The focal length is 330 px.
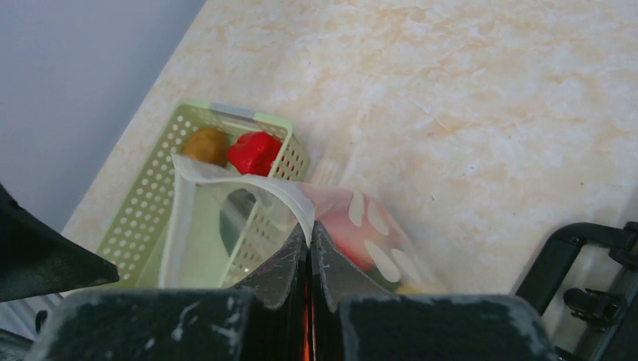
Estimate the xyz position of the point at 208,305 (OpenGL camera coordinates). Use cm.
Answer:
(-1.1, -1.2, -3.2)

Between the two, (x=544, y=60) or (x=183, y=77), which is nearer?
(x=544, y=60)

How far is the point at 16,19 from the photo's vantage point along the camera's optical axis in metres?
0.50

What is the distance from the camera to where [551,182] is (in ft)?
1.11

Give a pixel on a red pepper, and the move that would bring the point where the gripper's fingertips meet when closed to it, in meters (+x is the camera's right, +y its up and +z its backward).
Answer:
(255, 152), offset (-0.075, 0.058, -0.254)

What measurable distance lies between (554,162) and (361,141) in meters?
0.22

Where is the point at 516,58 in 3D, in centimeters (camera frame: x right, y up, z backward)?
(24.5, 15.4, -39.9)

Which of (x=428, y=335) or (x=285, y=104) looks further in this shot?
(x=285, y=104)

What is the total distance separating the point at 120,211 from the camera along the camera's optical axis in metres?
0.44

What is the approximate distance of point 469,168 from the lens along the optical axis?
373 mm

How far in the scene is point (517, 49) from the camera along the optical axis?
0.40 meters

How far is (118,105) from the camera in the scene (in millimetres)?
659

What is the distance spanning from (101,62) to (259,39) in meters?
0.31

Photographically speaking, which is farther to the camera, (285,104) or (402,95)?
(285,104)

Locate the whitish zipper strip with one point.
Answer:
(241,179)

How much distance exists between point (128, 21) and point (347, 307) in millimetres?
775

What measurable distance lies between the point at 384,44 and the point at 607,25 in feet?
0.86

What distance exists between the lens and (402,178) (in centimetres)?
39.8

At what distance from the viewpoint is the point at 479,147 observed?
0.38m
